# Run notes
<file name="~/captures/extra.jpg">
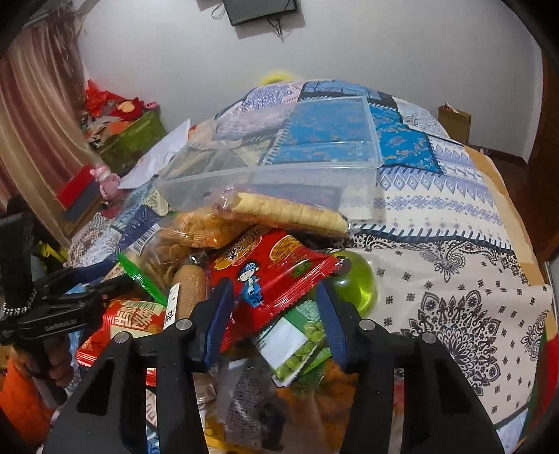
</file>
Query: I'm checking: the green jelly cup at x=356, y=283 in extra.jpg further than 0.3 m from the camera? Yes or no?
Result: No.
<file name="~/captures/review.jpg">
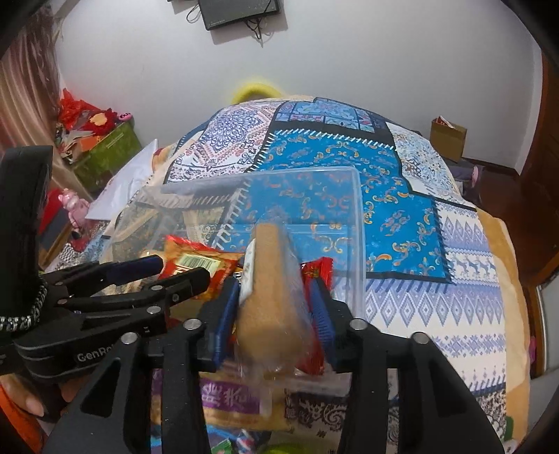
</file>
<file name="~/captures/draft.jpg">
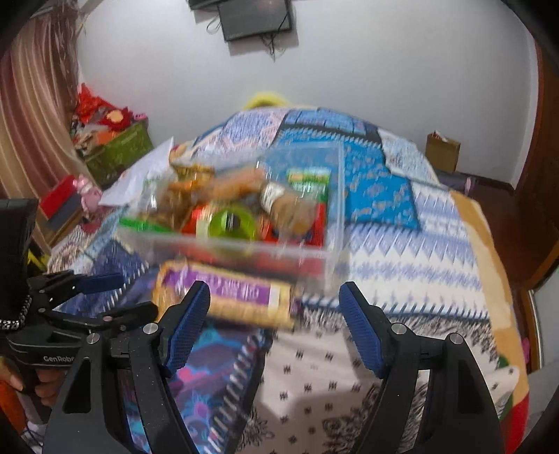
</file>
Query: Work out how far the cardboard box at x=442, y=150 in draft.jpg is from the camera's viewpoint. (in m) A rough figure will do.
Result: About 0.82 m.
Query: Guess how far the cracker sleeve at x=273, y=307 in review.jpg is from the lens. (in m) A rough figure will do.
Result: About 0.08 m.
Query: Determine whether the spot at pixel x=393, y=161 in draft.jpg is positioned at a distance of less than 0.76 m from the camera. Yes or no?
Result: Yes.
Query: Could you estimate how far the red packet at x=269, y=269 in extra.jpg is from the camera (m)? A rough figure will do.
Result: About 0.14 m.
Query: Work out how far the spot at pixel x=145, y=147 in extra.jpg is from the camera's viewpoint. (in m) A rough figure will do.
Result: About 1.31 m.
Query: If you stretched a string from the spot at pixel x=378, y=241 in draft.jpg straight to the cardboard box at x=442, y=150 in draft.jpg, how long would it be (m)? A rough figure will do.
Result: About 1.08 m.
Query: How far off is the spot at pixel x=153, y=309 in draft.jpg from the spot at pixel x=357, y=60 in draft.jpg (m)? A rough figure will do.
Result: About 1.36 m.
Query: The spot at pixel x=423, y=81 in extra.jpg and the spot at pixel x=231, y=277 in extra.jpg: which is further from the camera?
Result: The spot at pixel x=423, y=81 in extra.jpg.
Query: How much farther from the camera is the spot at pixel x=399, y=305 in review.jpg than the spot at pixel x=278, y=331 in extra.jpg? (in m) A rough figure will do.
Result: 0.04 m.
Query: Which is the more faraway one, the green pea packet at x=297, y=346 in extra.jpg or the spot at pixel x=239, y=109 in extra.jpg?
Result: The spot at pixel x=239, y=109 in extra.jpg.
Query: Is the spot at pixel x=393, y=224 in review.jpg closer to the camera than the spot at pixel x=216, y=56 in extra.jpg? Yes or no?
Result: Yes.
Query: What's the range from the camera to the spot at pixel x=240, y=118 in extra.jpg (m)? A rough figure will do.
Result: About 0.45 m.
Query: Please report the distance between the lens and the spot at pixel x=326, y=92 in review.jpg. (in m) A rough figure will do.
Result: About 0.99 m.
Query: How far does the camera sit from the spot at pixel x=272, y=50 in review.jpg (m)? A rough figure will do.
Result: About 0.84 m.
